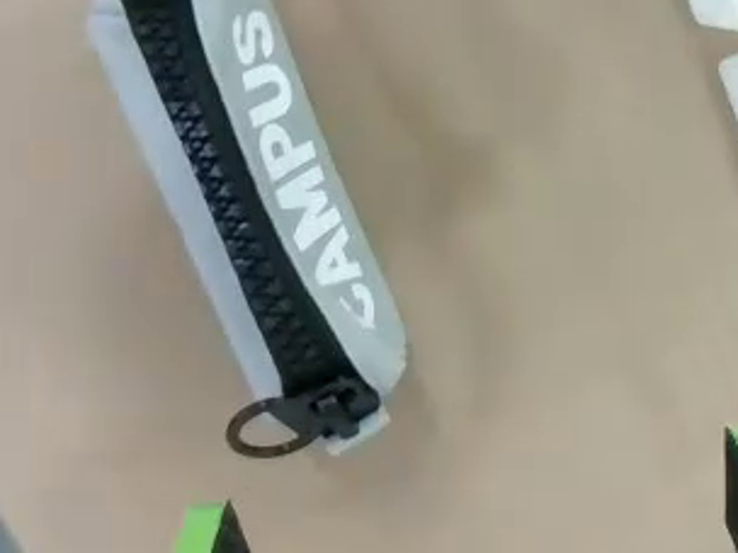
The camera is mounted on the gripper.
The distance between the lens and the pouch near (253, 207) is 12.5 inches.
The distance between the camera and point (377, 241) comes out to 16.3 inches.
Given point (494, 512) and point (365, 265), the farther one from the lens is point (494, 512).
In camera coordinates, point (460, 505) has a depth of 17.7 inches.
Point (486, 546) appears at a camera distance of 18.0 inches.
